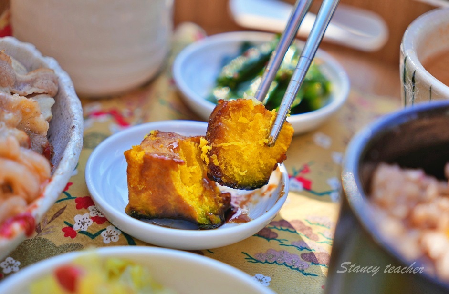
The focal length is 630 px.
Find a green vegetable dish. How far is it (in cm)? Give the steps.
Location: (253, 72)
Opposite edges: (221, 71), (330, 88)
Span in the image = √((330 - 221)² + (88 - 71)²) = 110 px
True span ≈ 6.9 cm
Depth = focal length × true span / span in the image = 630 × 6.9 / 110 = 39.5 cm
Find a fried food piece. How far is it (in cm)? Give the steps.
Location: (172, 182)
Opposite edges: (131, 148), (223, 222)
Span in the image = √((223 - 131)² + (222 - 148)²) = 118 px
True span ≈ 5.1 cm
Depth = focal length × true span / span in the image = 630 × 5.1 / 118 = 27.2 cm
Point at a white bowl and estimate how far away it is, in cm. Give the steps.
Location: (117, 193)
Opposite edges: (85, 170), (271, 219)
Span in the image = √((271 - 85)² + (219 - 170)²) = 192 px
True span ≈ 8.8 cm
Depth = focal length × true span / span in the image = 630 × 8.8 / 192 = 28.9 cm
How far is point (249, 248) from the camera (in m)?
0.281
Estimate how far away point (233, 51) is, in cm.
42.8
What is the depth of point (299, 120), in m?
0.343
